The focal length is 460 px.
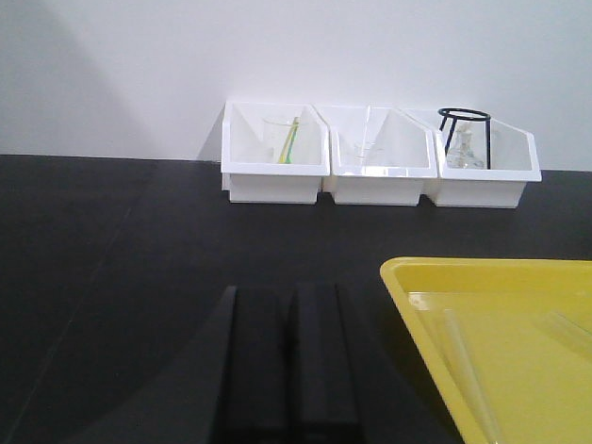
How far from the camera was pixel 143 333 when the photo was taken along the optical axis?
39.9 cm

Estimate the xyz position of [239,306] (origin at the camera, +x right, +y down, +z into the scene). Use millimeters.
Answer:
(-12, 19, 104)

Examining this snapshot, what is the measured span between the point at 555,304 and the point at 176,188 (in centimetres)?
51.7

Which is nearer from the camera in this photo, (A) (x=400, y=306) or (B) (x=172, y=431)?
(B) (x=172, y=431)

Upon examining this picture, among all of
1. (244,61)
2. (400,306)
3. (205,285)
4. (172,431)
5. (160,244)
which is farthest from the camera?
(244,61)

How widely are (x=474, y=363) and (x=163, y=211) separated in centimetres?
42.2

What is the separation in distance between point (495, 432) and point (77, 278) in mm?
389

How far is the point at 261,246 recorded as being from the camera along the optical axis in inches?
21.85

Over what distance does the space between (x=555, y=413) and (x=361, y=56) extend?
2.075 ft

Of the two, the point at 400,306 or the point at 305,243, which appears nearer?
the point at 400,306

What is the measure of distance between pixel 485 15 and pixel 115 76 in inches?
25.25

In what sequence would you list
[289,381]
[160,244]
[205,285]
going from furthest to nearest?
[160,244], [205,285], [289,381]

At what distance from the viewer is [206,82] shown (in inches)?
31.26

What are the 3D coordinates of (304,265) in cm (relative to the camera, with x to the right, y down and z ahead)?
(0.9, 4.8, 52.1)

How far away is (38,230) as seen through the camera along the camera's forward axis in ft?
1.82

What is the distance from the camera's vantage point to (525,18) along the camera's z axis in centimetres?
81.7

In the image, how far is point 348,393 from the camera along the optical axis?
78mm

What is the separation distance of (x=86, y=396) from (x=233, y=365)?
0.30 meters

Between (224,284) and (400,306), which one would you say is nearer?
(400,306)

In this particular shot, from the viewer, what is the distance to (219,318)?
9.9cm

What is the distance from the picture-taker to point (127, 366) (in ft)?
1.19

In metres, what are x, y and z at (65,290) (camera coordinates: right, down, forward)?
(-0.220, 0.066, 0.446)

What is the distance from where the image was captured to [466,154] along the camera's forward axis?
0.78 m
